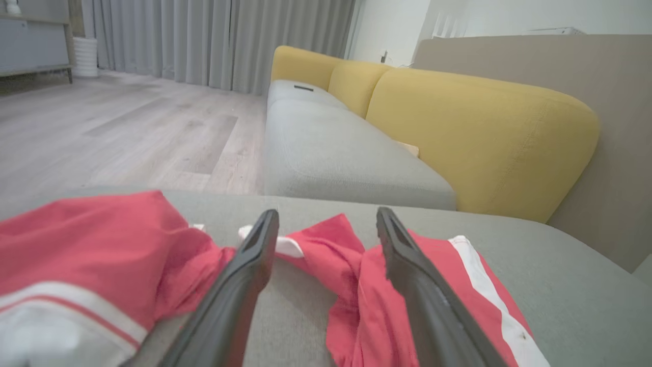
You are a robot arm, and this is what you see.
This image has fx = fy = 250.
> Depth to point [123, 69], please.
2.94 metres
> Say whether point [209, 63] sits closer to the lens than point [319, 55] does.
no
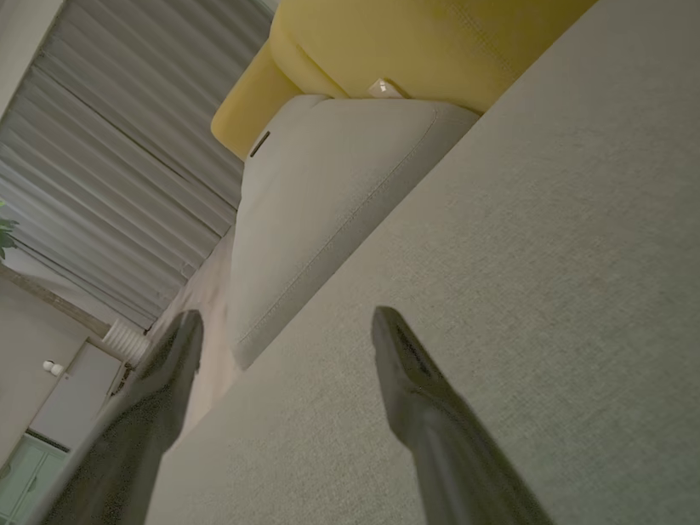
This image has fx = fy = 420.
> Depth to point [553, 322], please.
0.21 metres
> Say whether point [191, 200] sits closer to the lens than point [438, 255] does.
no
